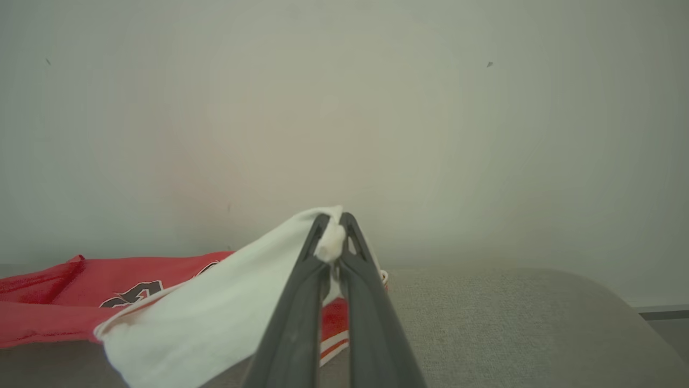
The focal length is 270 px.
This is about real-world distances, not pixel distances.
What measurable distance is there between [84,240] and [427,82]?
2.303ft

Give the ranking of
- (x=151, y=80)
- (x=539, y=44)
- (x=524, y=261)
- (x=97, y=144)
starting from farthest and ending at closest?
(x=524, y=261) → (x=97, y=144) → (x=151, y=80) → (x=539, y=44)

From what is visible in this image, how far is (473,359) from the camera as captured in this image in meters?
0.216

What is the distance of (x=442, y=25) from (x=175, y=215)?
1.644ft

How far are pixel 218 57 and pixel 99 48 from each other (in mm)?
166

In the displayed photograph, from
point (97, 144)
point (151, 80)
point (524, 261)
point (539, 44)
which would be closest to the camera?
point (539, 44)

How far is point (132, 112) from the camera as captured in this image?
14.74 inches

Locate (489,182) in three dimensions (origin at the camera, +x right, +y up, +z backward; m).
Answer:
(0.217, 0.047, -0.397)

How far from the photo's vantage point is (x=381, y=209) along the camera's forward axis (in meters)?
0.435

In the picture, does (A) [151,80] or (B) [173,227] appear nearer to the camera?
(A) [151,80]

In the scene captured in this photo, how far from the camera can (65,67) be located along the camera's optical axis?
0.346 metres

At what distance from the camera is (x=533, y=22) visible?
0.291 m

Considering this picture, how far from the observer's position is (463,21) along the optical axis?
0.971 feet

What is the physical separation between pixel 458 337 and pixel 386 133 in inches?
10.36

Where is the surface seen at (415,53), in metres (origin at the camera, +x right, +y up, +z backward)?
(0.085, 0.194, -0.316)

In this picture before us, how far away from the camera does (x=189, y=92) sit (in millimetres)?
355

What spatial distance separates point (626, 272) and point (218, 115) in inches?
29.69

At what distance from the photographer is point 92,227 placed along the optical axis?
50.1 cm

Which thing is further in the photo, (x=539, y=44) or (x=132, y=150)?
(x=132, y=150)

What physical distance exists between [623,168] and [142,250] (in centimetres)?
84.2

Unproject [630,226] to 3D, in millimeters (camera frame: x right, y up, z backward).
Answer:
(474, -21, -419)

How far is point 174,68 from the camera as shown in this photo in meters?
0.340

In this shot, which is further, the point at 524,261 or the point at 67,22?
the point at 524,261
